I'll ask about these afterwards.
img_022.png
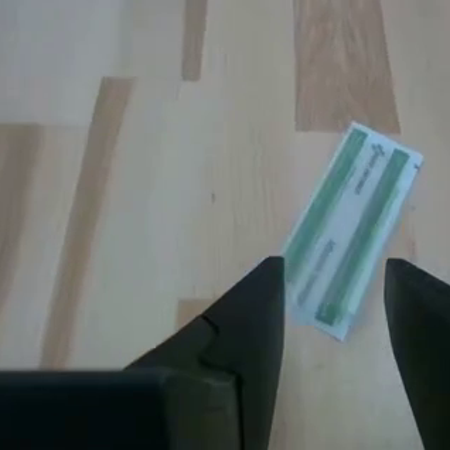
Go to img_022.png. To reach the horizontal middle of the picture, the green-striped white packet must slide left.
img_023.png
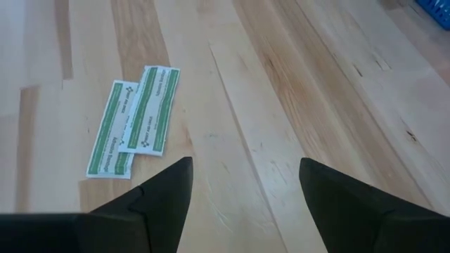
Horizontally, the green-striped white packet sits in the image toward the left.
